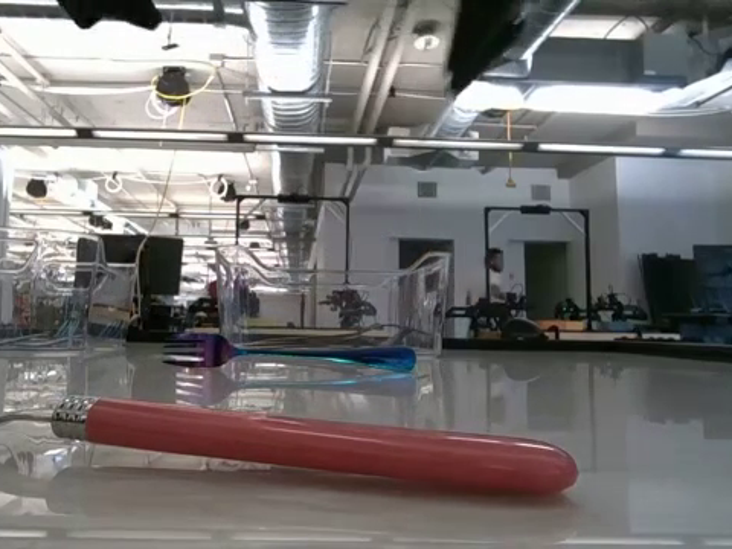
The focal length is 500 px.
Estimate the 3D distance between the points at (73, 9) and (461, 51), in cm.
29.0
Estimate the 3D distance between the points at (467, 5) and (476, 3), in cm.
0.7
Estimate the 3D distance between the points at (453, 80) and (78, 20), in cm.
30.9
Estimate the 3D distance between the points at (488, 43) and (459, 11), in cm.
7.3
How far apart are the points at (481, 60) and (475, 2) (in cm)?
6.8
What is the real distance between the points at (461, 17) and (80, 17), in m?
0.284
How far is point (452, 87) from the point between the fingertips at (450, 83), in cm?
2.4
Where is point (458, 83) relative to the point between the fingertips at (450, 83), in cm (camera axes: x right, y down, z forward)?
1.3, -0.8, 2.0
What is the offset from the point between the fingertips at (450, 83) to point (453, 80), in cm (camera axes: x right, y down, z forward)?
0.9, -1.1, 2.1
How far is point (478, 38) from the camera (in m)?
0.382
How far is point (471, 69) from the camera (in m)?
0.441
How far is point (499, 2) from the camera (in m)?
0.368
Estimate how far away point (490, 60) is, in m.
0.440
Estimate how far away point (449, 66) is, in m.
0.396
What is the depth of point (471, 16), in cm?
38.1
